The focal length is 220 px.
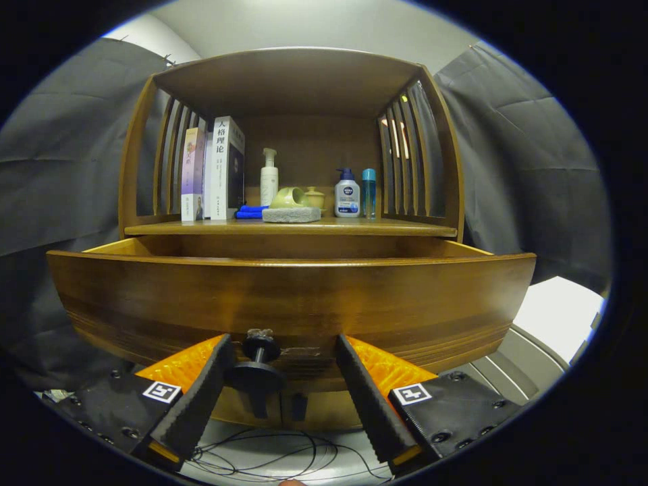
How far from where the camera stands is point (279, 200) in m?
0.30

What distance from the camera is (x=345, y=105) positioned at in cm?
51.1

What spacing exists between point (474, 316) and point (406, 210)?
364 millimetres

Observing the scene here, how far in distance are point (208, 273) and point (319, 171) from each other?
552mm

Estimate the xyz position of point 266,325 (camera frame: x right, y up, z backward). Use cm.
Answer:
(-3.7, -6.2, -13.3)

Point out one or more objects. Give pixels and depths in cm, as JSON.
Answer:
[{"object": "small lidded jar", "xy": [315, 196], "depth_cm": 51.9}, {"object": "pulled-out drawer", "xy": [287, 303], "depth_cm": 13.3}, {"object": "knob", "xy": [258, 368], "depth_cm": 10.0}, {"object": "folded blue cloth", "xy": [250, 210], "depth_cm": 44.3}, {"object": "grey sponge", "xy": [291, 214], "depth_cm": 29.4}, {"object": "white pump bottle", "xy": [268, 177], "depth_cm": 49.5}]

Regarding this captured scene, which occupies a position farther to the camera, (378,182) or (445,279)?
(378,182)

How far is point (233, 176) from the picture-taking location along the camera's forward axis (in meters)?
0.45

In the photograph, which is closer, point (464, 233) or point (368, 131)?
point (368, 131)

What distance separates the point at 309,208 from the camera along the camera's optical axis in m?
0.31

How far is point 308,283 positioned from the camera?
0.434ft

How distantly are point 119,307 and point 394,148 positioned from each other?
62.9cm

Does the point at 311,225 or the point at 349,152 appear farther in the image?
the point at 349,152

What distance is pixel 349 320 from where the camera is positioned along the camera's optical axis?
0.14 meters

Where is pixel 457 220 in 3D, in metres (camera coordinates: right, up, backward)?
(0.202, 0.040, -0.289)

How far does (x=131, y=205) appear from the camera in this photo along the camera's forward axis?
0.869 feet

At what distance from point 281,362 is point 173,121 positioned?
57.4cm

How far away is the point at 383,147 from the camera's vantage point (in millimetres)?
577
